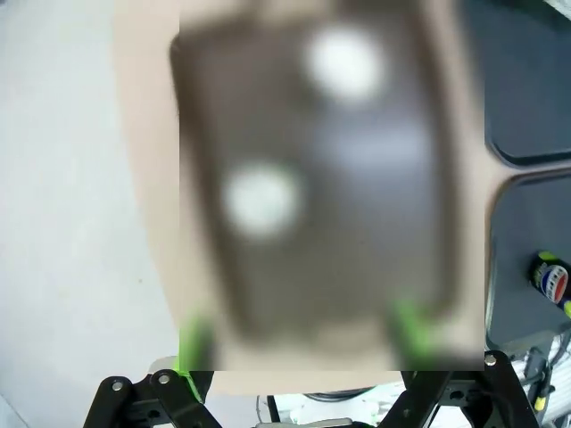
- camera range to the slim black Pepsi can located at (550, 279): 12.1 inches
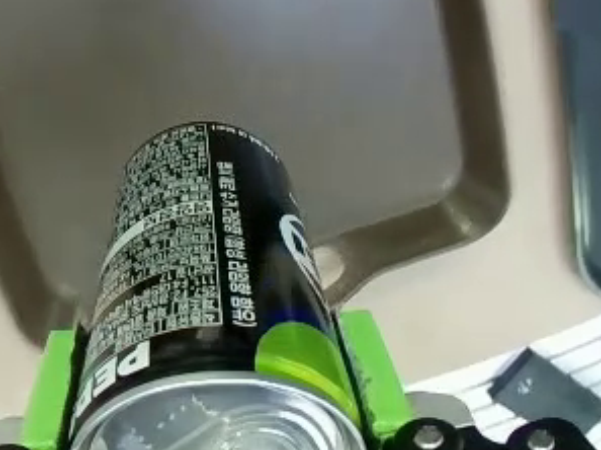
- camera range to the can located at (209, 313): 4.8 inches
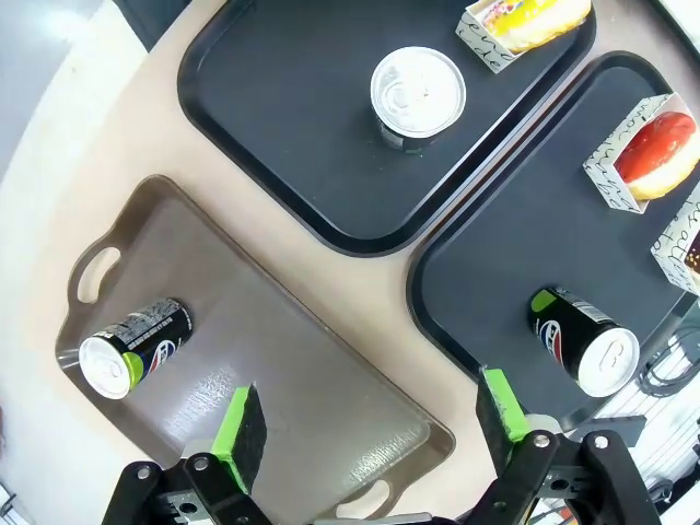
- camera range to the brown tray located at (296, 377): 14.7 inches
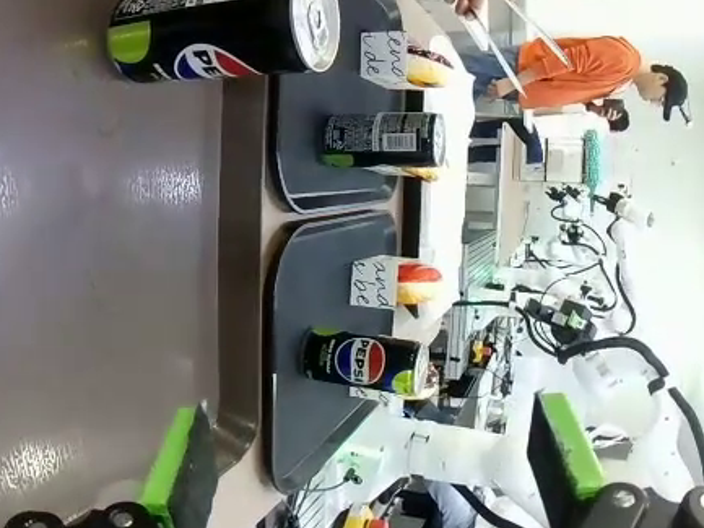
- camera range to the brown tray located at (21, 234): 9.7 inches
